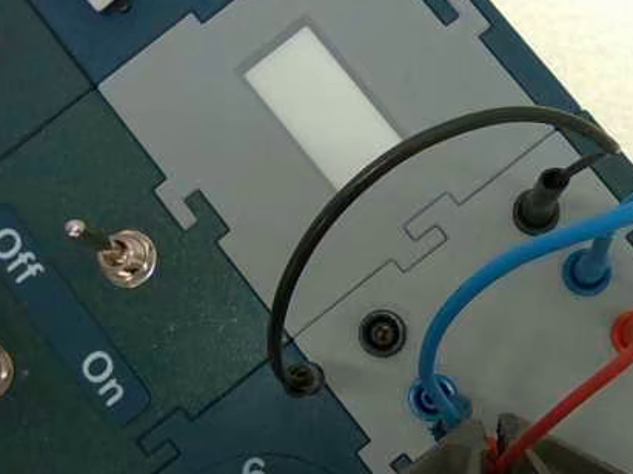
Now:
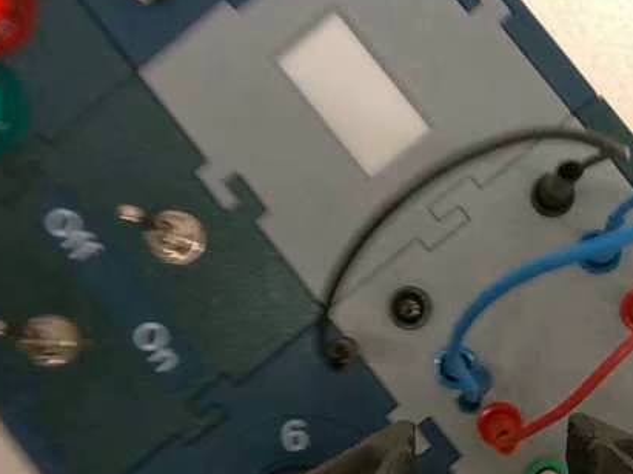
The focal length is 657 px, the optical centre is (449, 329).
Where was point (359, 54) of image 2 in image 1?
[330, 68]
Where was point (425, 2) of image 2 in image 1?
[401, 15]
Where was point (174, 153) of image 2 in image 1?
[130, 169]
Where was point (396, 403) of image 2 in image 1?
[368, 439]
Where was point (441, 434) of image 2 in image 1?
hidden
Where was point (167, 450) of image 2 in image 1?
out of view
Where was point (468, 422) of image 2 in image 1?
hidden
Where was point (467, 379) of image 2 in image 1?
[445, 410]
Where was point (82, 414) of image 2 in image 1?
[17, 454]
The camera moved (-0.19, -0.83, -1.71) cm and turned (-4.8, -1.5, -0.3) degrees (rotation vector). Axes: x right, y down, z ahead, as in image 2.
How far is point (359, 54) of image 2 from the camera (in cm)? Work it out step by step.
Same point in image 1: (330, 68)
Lens distortion: small
With the camera's turn undone = (330, 68) rotated by (4.8, 1.5, 0.3) degrees = (345, 3)
Parallax in y = 3 - 54 = -51 px
Pixels from centre = 3 - 329 = -326 px
Depth = (focal length × move down - pixels from centre × move ahead) / parallax = (657 × (-0.83) - (-326) × (-1.71)) / (-51) = (-545.31 - 557.46) / (-51) = -1102.77 / (-51) = 21.6 cm
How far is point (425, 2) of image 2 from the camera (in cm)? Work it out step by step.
Same point in image 1: (401, 15)
Lens distortion: small
With the camera's turn undone = (401, 15) rotated by (4.8, 1.5, 0.3) degrees = (418, -55)
Parallax in y = -55 - 2 = -57 px
Pixels from centre = -55 - 329 = -384 px
Depth = (focal length × move down - pixels from centre × move ahead) / parallax = (657 × (-0.83) - (-384) × (-1.71)) / (-57) = (-545.31 - 656.64) / (-57) = -1201.95 / (-57) = 21.1 cm
